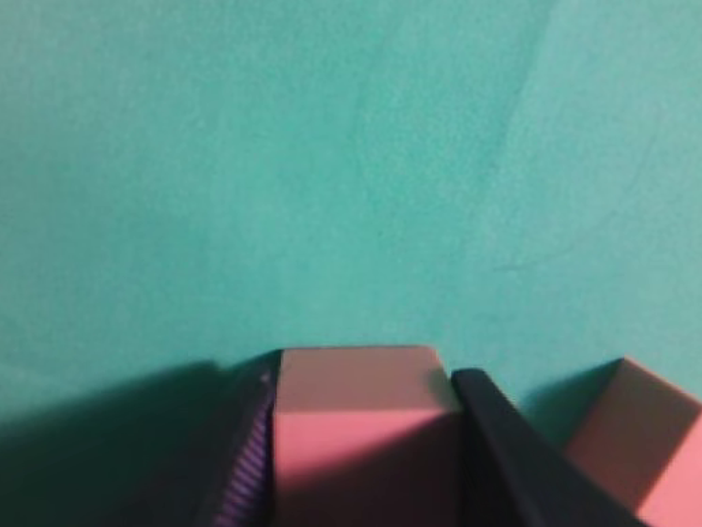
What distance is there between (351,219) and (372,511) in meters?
0.055

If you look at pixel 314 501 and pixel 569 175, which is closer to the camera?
pixel 314 501

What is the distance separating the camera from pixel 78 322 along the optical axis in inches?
5.33

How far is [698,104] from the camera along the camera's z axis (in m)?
0.133

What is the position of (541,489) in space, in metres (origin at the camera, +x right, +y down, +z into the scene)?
(0.021, 0.025, 0.077)

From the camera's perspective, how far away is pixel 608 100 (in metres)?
0.132

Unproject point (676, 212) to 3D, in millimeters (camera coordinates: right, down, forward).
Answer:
(67, -11, 136)

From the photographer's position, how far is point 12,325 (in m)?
0.135

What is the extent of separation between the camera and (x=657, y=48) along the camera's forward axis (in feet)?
0.428

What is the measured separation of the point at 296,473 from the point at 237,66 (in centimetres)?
7.5

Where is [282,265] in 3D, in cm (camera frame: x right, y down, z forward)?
(-1.4, 0.0, 13.5)

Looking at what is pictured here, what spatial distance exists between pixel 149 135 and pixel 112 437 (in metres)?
0.061

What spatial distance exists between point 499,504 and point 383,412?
2.4cm

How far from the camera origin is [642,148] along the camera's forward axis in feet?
0.438

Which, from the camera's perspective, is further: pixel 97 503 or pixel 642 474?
pixel 97 503

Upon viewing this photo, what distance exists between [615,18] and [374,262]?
6.8 cm

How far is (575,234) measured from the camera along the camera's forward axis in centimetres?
13.6

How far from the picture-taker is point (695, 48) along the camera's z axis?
0.131 metres

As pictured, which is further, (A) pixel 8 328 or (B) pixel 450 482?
(A) pixel 8 328

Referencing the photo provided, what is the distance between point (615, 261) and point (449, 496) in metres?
0.063

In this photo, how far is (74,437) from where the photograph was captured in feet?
0.456
